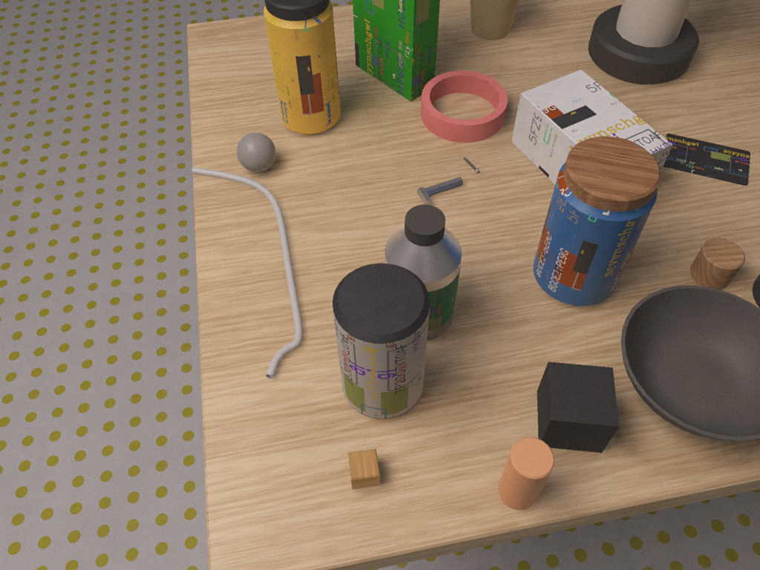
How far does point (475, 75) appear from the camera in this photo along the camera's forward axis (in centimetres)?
74.8

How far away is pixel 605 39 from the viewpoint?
0.766 meters

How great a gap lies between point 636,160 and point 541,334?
0.163 m

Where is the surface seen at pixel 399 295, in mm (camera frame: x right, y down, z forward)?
(13, 7, 449)

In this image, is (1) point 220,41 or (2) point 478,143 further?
(1) point 220,41

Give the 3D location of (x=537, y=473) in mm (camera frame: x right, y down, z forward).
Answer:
(102, 123, 433)

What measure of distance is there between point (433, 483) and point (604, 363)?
17.8cm

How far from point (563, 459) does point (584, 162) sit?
8.86 inches

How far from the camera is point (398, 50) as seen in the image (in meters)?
0.722

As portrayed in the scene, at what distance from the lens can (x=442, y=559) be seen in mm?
1047

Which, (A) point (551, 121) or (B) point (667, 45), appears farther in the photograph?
(B) point (667, 45)

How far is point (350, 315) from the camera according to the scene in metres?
0.440

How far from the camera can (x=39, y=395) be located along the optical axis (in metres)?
1.225

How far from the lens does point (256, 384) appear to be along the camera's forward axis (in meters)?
0.547

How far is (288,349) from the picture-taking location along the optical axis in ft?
1.837

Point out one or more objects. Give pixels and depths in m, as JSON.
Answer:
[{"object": "card", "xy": [708, 159], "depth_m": 0.696}, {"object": "bottle", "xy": [429, 261], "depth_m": 0.497}]

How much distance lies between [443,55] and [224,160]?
302mm

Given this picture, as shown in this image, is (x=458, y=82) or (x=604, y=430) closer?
(x=604, y=430)
